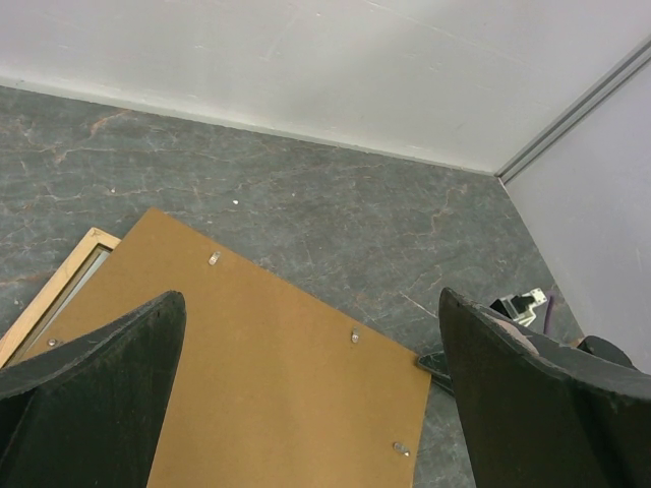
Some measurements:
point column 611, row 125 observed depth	835 millimeters
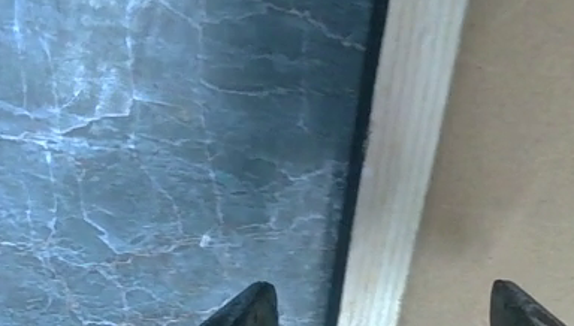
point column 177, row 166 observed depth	156 millimeters
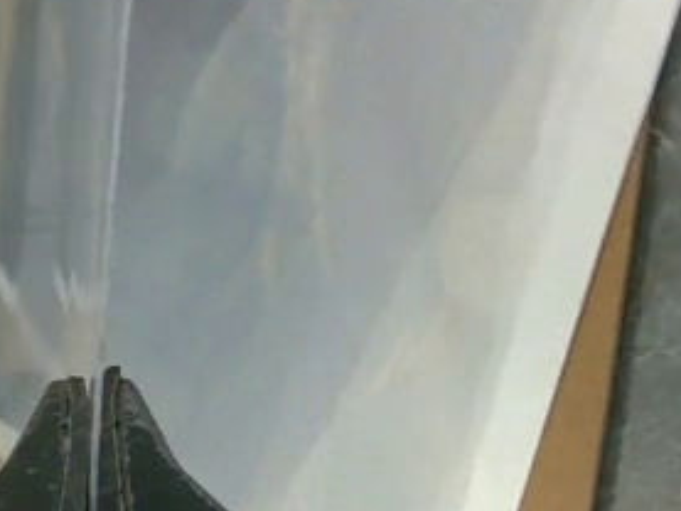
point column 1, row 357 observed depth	361 millimeters
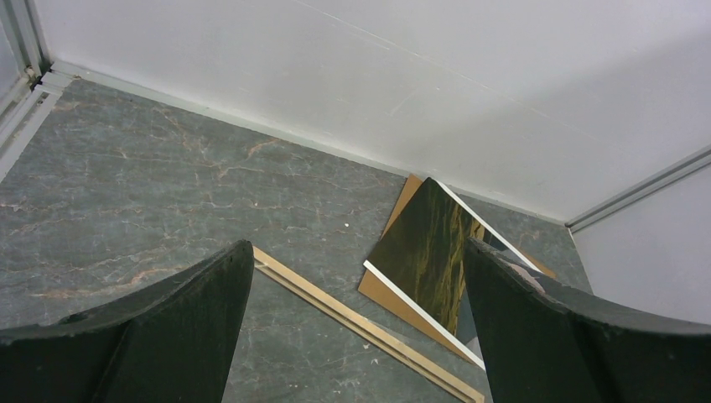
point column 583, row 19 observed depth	525 millimeters
